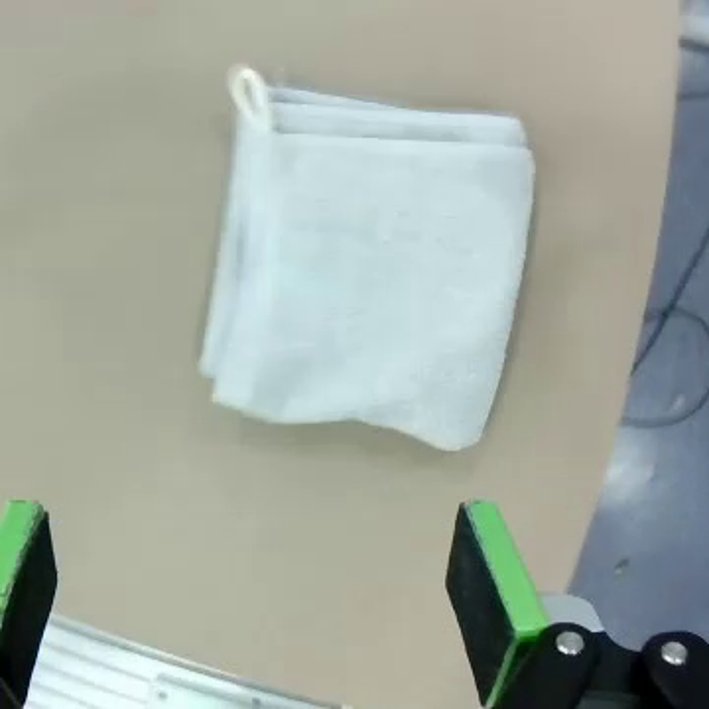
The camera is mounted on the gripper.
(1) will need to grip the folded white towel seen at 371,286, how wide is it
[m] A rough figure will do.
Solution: 0.18 m
